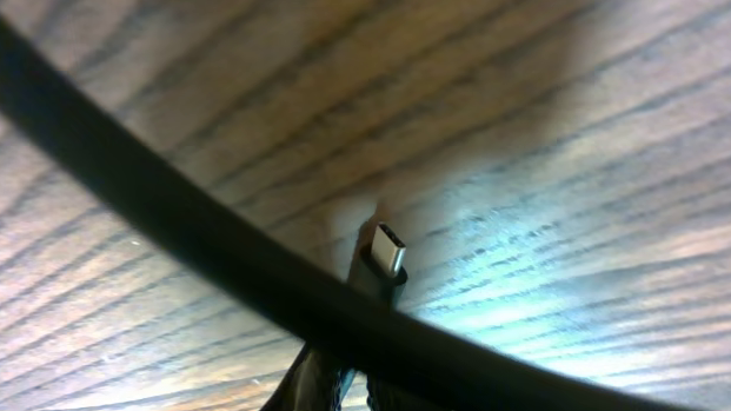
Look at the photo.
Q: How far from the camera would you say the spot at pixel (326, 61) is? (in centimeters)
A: 6.1 cm from the camera.
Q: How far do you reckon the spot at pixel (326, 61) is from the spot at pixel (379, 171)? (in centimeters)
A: Roughly 2.1 cm in a straight line.
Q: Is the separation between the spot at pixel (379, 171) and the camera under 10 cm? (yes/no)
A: Yes.
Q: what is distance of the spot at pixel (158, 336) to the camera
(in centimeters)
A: Approximately 10.1 cm.
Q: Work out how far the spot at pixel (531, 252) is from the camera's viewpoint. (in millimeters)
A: Around 78 mm.
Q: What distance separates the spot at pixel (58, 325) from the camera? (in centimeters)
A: The spot at pixel (58, 325) sits about 10.1 cm away.
